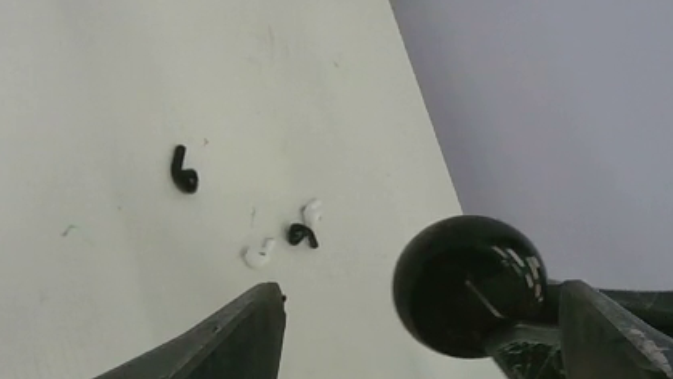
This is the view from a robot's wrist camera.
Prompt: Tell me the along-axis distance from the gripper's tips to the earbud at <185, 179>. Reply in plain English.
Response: Roughly 18.0 cm ahead of the tips.

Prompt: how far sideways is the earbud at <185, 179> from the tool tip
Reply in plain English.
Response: Should be 14.5 cm to the left.

